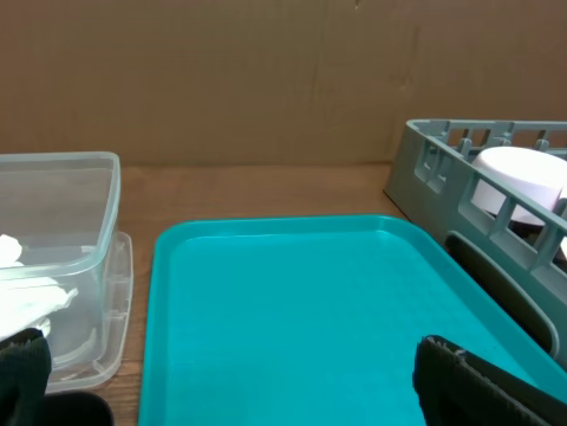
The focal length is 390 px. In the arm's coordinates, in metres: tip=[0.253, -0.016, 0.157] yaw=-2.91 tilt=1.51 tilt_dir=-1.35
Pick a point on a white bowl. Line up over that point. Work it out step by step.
White bowl: pixel (533, 170)
Going straight down, the gripper lands: below the picture
Error right in the picture: about 0.316 m
Error up in the picture: about 0.299 m
Picture right, in the arm's axes = (cos(yaw), sin(yaw)) = (cos(-2.91), sin(-2.91)) = (-0.973, -0.230)
Picture up, in the arm's axes = (-sin(yaw), cos(yaw)) = (0.230, -0.973)
Move = error right * picture right + error up * picture up = 0.316 * (-0.973, -0.230) + 0.299 * (0.230, -0.973) = (-0.239, -0.364) m
Goal = tip + move = (0.253, -0.016) + (-0.239, -0.364) = (0.014, -0.380) m
Distance to move = sqrt((-0.239)^2 + (-0.364)^2) = 0.435 m
Lined up before the move (within 0.02 m)? 0.435 >= 0.02, so no
